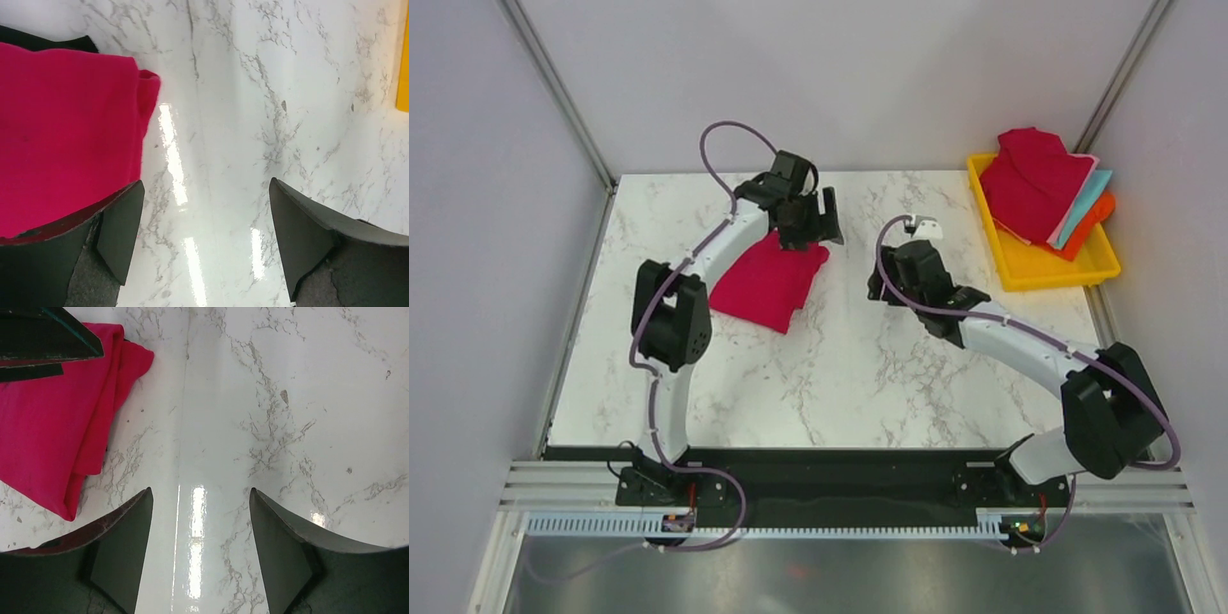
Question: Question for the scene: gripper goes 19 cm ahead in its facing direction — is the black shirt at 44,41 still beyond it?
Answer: No

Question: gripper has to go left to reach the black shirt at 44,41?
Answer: Yes

